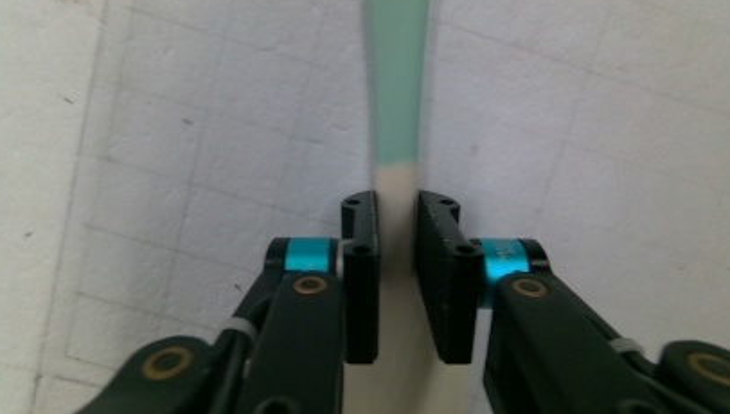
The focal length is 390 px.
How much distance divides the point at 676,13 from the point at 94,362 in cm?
18.9

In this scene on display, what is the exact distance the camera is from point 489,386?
0.072 metres

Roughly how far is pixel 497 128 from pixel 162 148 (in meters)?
0.091

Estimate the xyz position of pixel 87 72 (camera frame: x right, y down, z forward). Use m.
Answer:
(-0.073, -0.035, 0.100)

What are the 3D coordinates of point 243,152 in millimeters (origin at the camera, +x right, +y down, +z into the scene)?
(-33, -15, 105)

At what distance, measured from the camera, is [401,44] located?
10.1 centimetres

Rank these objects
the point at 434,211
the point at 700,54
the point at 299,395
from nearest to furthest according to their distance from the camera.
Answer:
the point at 299,395 < the point at 434,211 < the point at 700,54

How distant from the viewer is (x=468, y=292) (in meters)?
0.070

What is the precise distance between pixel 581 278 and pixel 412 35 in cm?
8.4

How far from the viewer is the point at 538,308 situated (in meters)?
0.063

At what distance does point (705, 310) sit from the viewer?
117 mm

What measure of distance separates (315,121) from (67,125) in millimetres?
66

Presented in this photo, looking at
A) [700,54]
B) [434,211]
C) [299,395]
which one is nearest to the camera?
[299,395]

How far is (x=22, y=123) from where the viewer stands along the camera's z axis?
10.2 cm

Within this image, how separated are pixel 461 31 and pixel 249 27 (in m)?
0.055

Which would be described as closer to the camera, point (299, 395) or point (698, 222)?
point (299, 395)

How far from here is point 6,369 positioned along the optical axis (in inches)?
4.39

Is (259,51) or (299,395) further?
(259,51)

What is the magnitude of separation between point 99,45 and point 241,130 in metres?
0.042

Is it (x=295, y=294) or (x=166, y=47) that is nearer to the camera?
(x=295, y=294)

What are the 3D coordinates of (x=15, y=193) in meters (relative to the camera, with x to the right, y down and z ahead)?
(-0.095, -0.004, 0.104)

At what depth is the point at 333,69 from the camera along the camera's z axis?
0.103 m

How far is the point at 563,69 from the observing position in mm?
105
